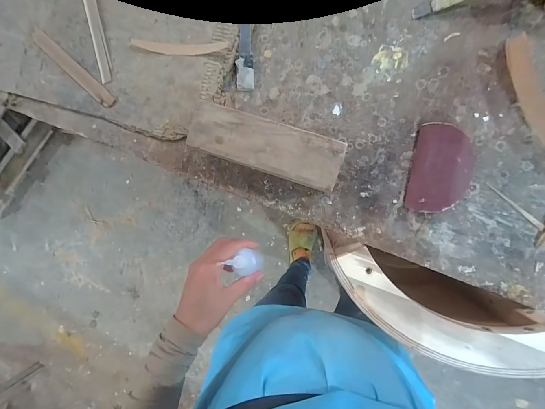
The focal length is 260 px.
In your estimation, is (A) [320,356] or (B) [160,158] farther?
(B) [160,158]

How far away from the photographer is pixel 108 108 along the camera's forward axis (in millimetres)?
445

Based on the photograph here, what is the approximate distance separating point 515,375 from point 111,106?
683 millimetres

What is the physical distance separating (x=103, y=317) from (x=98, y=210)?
588mm

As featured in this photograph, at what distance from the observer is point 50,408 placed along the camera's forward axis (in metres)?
1.462

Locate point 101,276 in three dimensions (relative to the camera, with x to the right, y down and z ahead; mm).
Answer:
(-918, 389, 1425)

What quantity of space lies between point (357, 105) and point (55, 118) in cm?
51.7

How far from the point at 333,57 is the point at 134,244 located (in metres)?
1.334

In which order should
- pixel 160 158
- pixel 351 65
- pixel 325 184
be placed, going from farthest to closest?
pixel 160 158
pixel 351 65
pixel 325 184

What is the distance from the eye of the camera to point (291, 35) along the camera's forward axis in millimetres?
400

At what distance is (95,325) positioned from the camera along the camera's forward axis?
145.4 centimetres

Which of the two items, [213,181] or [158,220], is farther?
[158,220]

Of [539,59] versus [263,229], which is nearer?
[539,59]

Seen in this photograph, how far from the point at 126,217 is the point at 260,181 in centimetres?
120.6

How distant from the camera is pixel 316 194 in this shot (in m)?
0.399

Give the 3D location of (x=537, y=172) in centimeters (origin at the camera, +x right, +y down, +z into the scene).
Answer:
(35.1, -4.2, 35.1)

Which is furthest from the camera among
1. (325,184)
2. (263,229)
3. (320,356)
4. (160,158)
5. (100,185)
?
(100,185)

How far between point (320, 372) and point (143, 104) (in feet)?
1.495

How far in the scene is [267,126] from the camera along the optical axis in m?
0.344

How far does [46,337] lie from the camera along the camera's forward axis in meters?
1.455

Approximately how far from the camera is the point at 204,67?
16.29 inches

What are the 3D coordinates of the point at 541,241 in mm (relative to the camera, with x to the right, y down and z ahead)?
(358, 50, 352)

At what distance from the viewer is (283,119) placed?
40.6cm
